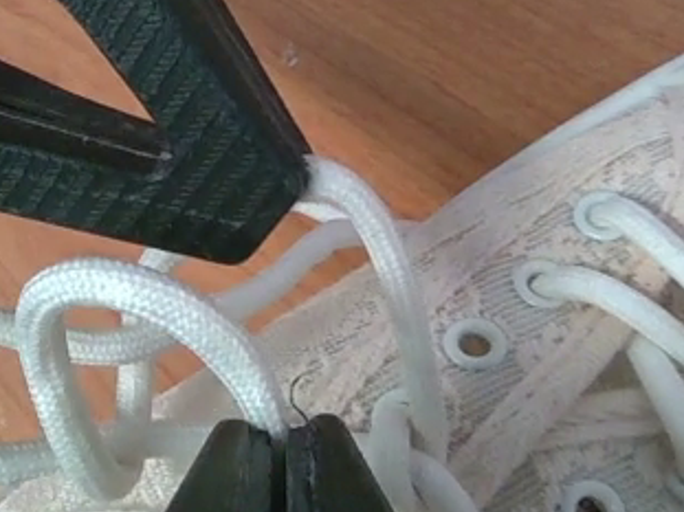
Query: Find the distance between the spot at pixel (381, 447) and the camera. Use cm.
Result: 12.0
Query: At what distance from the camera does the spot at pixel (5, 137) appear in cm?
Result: 9.5
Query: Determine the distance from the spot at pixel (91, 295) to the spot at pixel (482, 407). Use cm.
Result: 5.7
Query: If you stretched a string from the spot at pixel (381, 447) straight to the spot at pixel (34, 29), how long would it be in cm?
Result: 20.1
